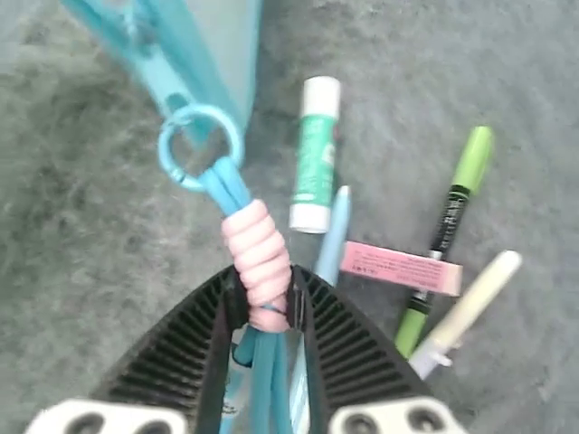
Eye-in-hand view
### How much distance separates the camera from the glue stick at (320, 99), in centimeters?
Its depth is about 20.9 cm.

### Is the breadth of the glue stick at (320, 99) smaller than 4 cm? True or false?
true

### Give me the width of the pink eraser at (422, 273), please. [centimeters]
Approximately 1.6 cm.

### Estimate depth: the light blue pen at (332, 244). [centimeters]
About 20.8 cm from the camera.

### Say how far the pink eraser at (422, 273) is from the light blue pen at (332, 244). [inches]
Somewhere around 1.9 in.

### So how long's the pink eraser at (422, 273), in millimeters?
Approximately 60 mm.

